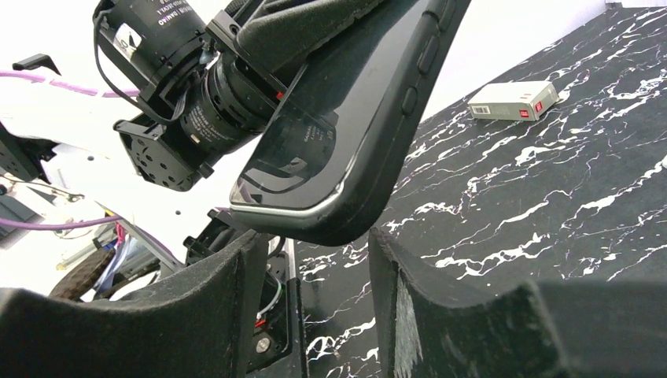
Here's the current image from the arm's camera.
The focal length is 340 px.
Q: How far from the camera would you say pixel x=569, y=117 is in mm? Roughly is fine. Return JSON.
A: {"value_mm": 452}
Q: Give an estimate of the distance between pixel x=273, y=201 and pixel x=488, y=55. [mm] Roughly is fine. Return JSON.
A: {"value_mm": 711}
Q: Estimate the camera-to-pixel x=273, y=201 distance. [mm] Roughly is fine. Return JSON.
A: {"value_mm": 93}
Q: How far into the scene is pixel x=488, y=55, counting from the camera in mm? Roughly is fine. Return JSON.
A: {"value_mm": 667}
